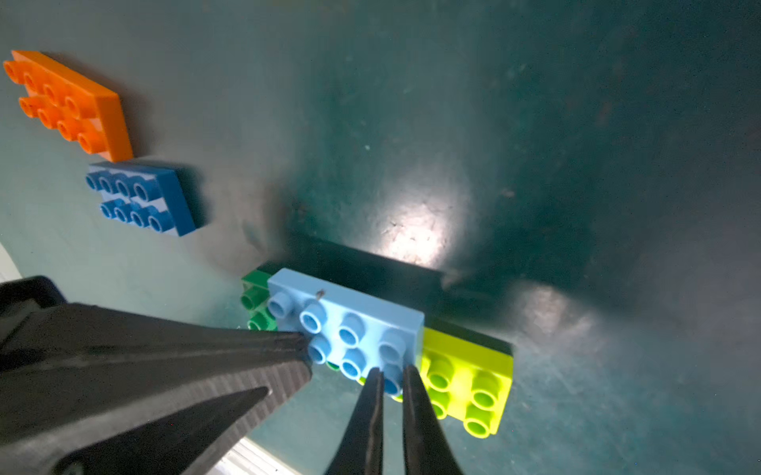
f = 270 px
**Which way, up or down in its own camera frame, should the end effector shift to point directly at the dark blue brick seen at (x=140, y=197)?
a: down b: up**
b: up

**In the wrist camera's image, what's the vertical gap between the orange brick seen at (x=70, y=102) and the gripper's pointing direction?
a: down by 0.084 m b: up by 0.084 m**
b: up by 0.084 m

**For a student exercise: find the displacement, in the gripper frame, from the fingertips to the lime brick seen at (x=465, y=378).
a: left by 0.030 m, up by 0.002 m and forward by 0.002 m b: right by 0.030 m, up by 0.002 m and forward by 0.002 m**
b: right by 0.030 m, up by 0.002 m and forward by 0.002 m

**In the direction the fingers point, how far is the dark blue brick seen at (x=140, y=197) ahead of the jaws?
a: 0.094 m b: 0.042 m c: 0.063 m d: 0.028 m**
c: 0.063 m

**In the direction the fingers point, how far is the orange brick seen at (x=70, y=102) ahead of the jaws?
a: 0.125 m b: 0.082 m c: 0.054 m d: 0.035 m**
b: 0.082 m

